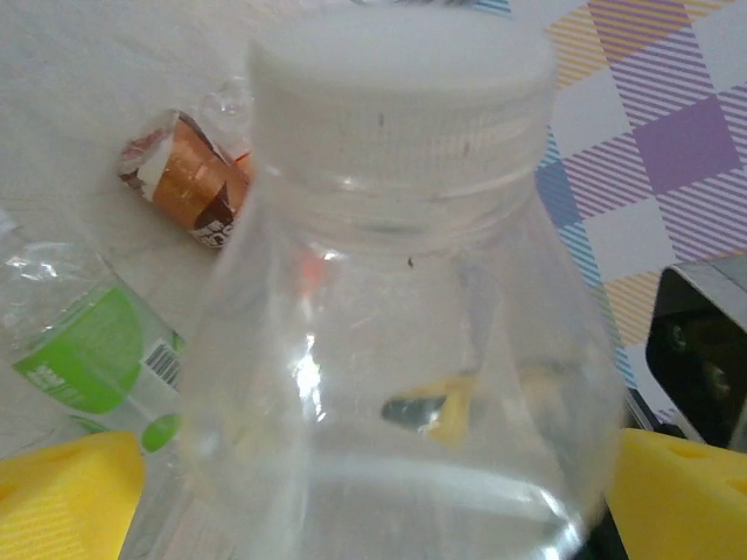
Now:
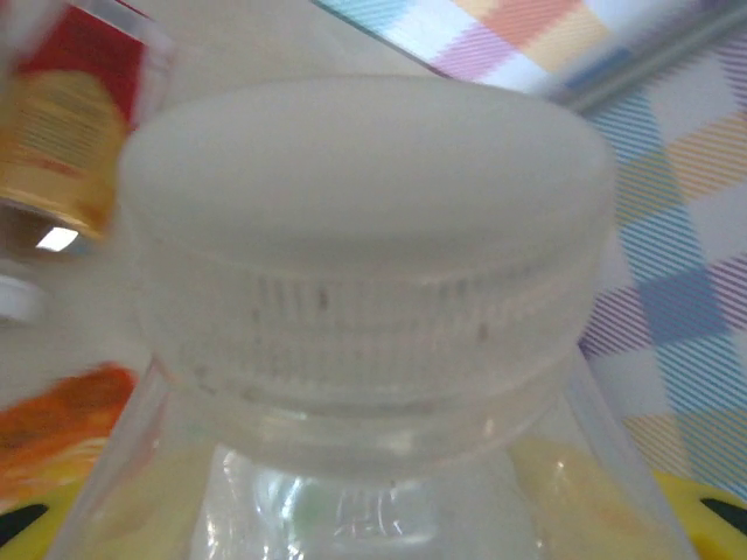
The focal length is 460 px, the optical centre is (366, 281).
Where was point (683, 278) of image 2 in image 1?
[543, 173]
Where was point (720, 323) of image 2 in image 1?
[579, 215]
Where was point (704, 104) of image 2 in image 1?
out of view
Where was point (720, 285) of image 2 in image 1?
[574, 177]
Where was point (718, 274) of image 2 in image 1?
[571, 167]
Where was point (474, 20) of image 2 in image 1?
out of view
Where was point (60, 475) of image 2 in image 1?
out of view
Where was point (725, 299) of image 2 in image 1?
[578, 189]
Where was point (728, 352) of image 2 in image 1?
[581, 238]
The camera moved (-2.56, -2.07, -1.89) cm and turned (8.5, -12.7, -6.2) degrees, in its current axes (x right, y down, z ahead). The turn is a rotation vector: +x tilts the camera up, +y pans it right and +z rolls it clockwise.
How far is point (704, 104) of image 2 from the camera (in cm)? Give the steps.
Same point in image 1: out of view, so can't triangulate
Depth by eye ≈ 59.5 cm
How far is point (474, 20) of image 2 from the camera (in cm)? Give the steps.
Same point in image 1: out of view, so can't triangulate
Depth by eye ≈ 53.5 cm
